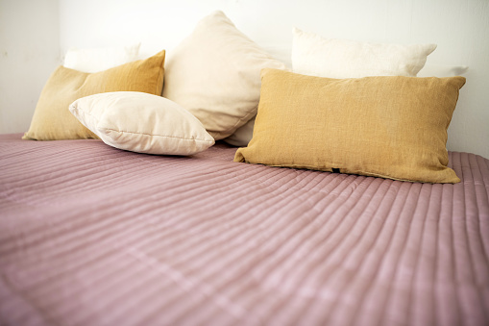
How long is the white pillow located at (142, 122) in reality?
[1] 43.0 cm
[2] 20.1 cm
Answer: 1
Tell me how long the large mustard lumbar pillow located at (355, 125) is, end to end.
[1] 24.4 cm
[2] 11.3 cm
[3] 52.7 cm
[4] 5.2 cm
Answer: 3
